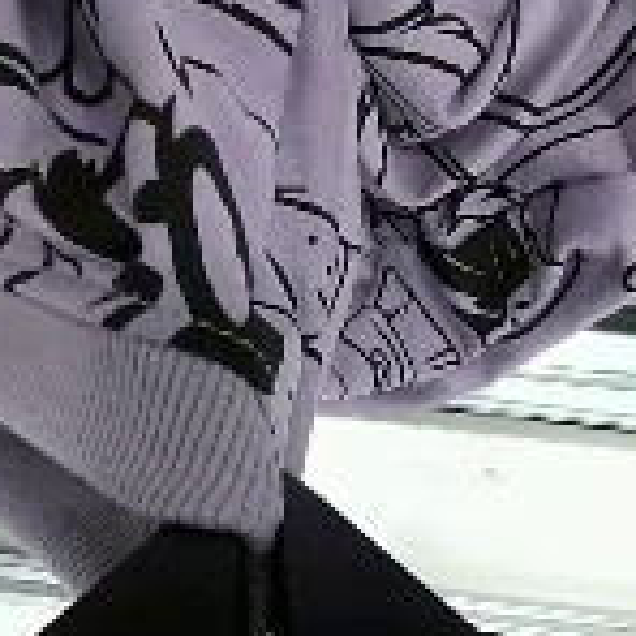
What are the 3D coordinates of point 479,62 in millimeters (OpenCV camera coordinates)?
(45, -72, 287)

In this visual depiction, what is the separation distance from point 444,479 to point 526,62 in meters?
0.23

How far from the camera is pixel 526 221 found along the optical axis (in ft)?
1.13

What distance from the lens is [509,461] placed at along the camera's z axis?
0.47 m

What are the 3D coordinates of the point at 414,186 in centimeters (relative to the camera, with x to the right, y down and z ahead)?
(3.1, -4.3, 32.9)

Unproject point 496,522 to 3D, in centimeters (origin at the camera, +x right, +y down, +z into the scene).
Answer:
(8.8, 10.1, 48.7)

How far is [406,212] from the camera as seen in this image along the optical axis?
13.86 inches

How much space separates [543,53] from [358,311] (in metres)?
0.11

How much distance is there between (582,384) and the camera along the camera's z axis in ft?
1.48

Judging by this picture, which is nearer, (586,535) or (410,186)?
(410,186)

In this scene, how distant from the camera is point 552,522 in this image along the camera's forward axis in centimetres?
48.9

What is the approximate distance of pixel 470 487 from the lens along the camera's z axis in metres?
0.48

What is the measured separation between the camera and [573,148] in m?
0.33

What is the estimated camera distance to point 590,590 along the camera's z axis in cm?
51.0

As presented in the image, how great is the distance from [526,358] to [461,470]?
0.12 m

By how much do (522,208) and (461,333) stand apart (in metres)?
0.05

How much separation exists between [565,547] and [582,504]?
0.03 m

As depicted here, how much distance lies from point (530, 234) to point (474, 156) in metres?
0.04

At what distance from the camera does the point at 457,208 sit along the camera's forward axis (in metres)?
0.35

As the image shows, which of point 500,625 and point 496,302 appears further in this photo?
point 500,625

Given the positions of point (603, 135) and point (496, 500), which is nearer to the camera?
point (603, 135)
